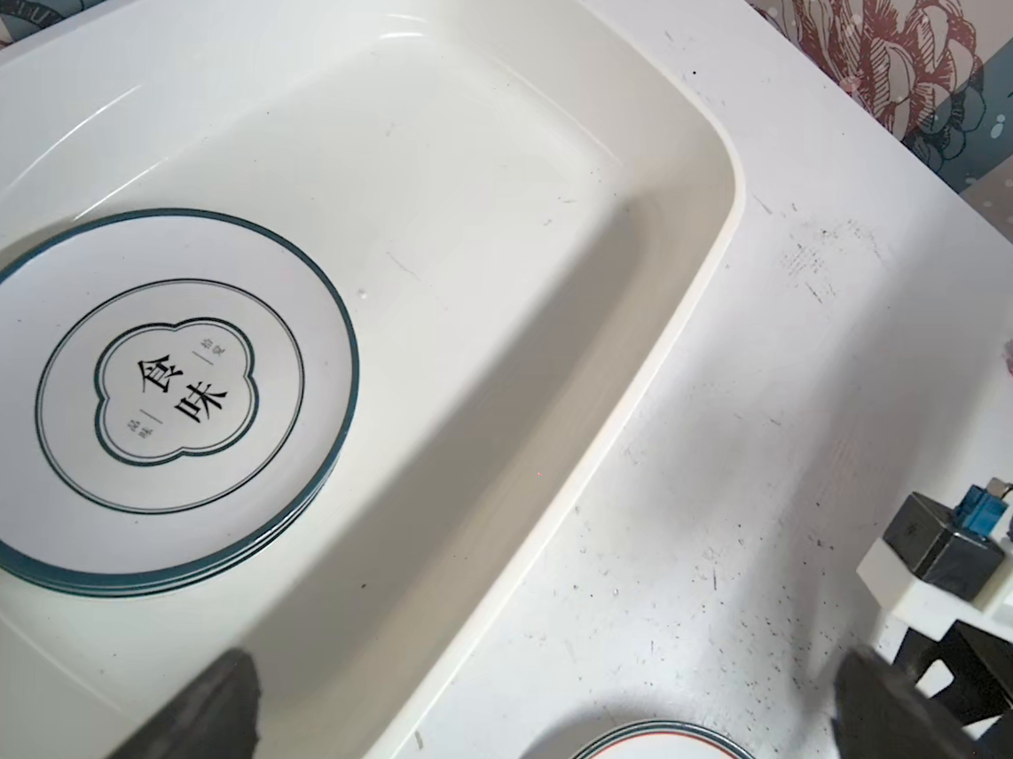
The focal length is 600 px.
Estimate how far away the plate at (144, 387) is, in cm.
29.4
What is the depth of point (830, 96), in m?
0.63
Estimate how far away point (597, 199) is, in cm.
46.7
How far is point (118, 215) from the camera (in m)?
0.32
